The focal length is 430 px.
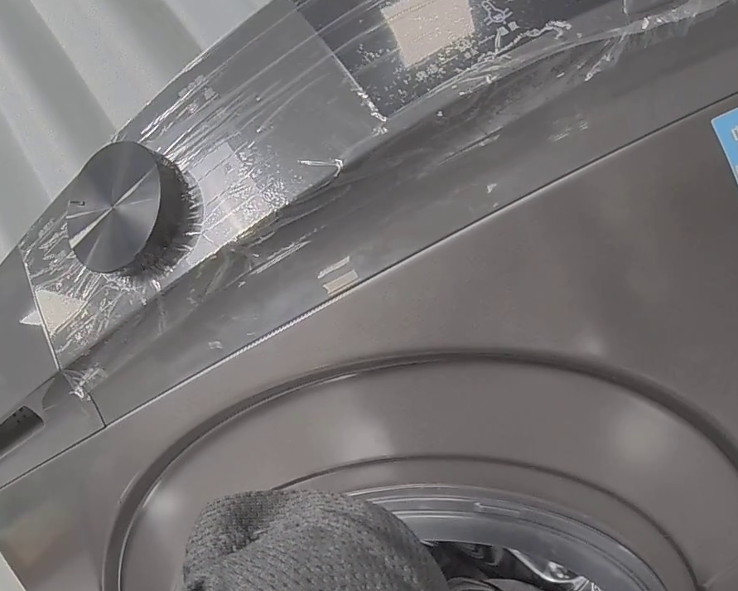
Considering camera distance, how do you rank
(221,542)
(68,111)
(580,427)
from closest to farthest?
(221,542) < (580,427) < (68,111)

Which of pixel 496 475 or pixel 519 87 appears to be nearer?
pixel 519 87

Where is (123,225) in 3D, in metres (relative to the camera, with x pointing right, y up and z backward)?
(-0.101, 0.035, -0.167)

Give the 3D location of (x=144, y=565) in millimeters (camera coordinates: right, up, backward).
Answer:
(-138, -175, -216)

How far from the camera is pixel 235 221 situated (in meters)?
0.172

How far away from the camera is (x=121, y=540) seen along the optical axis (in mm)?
211

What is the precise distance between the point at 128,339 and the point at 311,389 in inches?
3.62

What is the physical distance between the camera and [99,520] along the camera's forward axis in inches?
8.12

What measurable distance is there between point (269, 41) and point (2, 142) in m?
0.868

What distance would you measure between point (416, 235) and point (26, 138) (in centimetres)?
85.2

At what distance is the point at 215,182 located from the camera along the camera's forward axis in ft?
0.572

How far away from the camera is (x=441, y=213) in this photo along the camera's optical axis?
171 millimetres

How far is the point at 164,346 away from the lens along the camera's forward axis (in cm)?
18.6

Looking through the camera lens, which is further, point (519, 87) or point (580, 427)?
point (580, 427)

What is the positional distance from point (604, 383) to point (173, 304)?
0.613 ft

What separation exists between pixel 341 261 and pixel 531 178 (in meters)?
0.078

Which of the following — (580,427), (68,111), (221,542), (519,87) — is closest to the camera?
(221,542)

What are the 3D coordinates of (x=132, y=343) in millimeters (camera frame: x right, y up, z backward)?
(-112, -20, -186)

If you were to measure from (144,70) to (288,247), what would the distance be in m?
0.666

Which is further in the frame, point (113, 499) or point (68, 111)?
point (68, 111)

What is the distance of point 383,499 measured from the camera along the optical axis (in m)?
0.193

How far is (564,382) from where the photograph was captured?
0.590 feet

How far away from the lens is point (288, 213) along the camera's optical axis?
0.560ft
